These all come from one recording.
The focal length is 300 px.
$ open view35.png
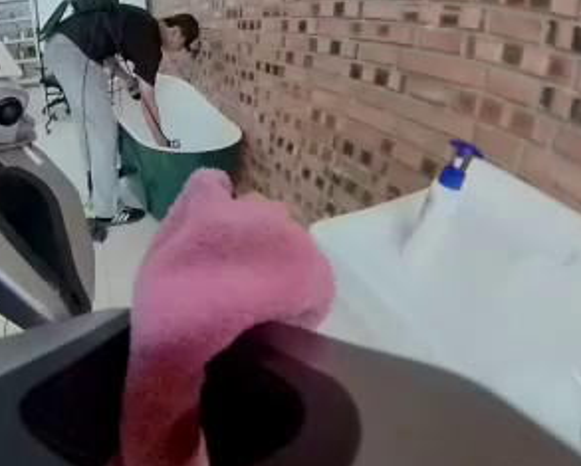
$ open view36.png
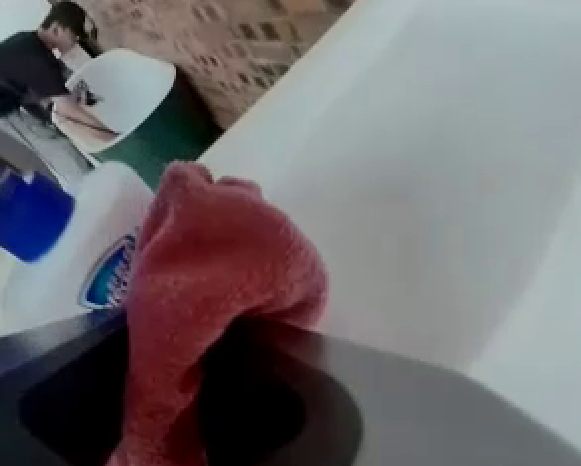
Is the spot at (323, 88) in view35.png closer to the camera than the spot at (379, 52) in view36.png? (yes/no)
No.
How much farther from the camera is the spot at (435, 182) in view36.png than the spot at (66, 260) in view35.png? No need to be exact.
51 millimetres.
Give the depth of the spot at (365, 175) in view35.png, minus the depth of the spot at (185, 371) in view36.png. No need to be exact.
899 millimetres.
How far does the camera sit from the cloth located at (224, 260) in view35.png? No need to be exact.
82 millimetres.
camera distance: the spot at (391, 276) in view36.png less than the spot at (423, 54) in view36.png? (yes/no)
Yes.
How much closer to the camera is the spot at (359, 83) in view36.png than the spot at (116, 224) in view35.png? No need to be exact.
1228 millimetres.
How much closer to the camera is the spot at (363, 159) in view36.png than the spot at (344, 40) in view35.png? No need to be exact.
670 millimetres.
